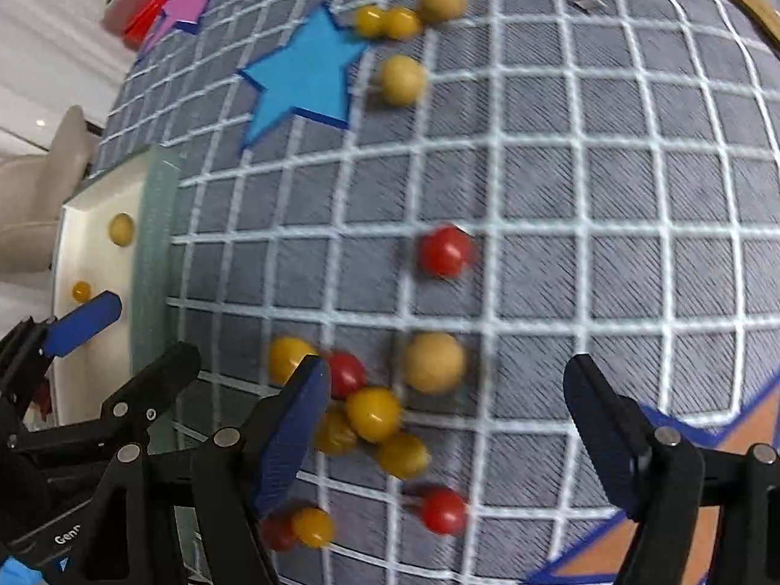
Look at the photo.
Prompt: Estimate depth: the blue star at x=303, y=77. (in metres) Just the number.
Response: 0.212

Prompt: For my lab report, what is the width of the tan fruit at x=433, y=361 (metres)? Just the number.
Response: 0.027

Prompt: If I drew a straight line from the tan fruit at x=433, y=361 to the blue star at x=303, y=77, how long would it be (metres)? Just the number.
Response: 0.196

